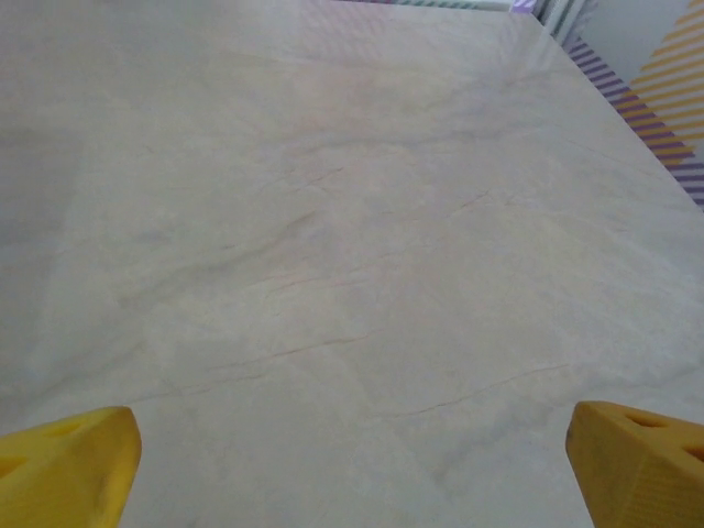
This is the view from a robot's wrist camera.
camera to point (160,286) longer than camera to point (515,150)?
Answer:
No
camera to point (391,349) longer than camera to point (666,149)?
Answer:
No
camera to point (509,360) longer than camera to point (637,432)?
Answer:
Yes
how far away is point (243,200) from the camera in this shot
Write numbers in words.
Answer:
Twenty-two centimetres
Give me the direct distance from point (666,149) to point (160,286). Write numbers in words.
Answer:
Thirty-nine centimetres
